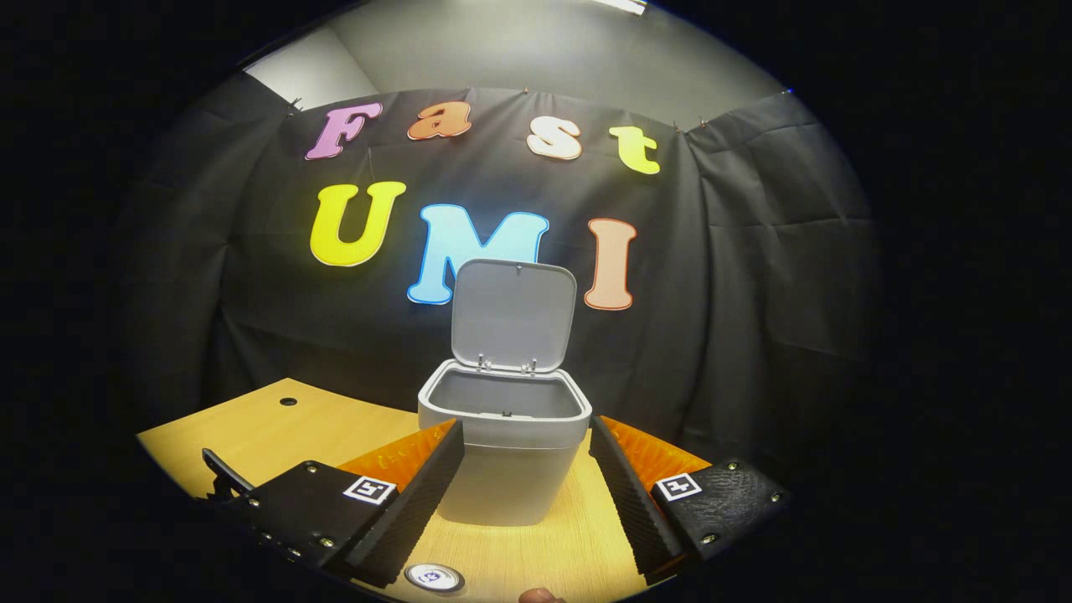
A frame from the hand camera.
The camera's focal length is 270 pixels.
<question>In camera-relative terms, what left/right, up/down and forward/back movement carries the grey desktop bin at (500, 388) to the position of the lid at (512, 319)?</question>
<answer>right by 2.2 centimeters, up by 13.4 centimeters and back by 1.1 centimeters</answer>
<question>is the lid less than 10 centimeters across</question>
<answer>no</answer>
